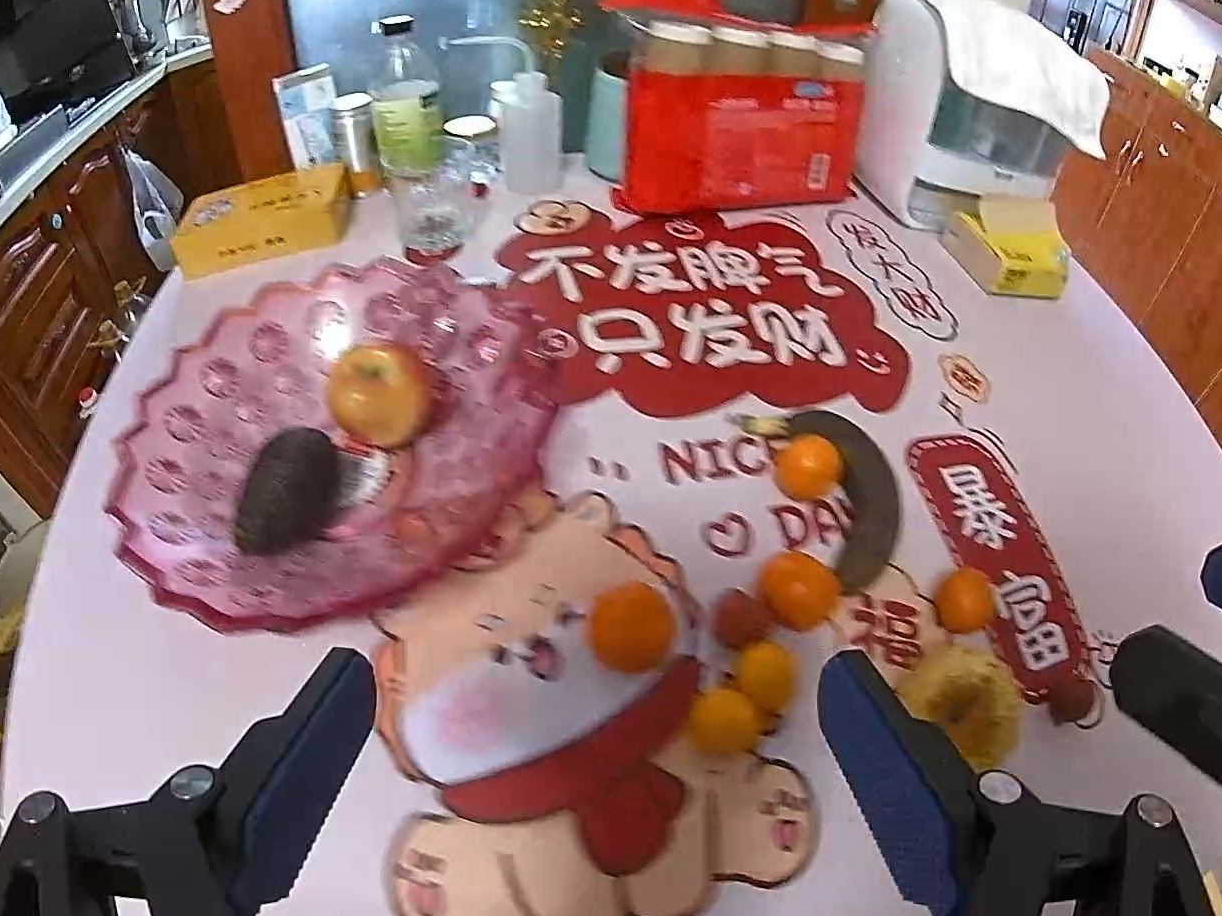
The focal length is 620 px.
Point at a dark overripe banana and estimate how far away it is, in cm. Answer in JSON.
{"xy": [869, 505], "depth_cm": 34.1}
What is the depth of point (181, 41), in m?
1.373
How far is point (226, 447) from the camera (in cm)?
35.4
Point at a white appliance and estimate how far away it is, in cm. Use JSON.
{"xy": [974, 105], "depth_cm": 45.7}
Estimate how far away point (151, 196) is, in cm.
129.1
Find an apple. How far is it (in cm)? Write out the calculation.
Position in the image: (379, 395)
Edges: (366, 444), (394, 343)
Span in pixels = √((394 − 366)² + (444 − 343)²) = 105 px
Real span ≈ 6.3 cm
Depth = focal length × real span ÷ span in pixels = 620 × 6.3 ÷ 105 = 37.2 cm
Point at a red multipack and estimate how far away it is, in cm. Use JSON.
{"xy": [739, 125], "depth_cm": 49.8}
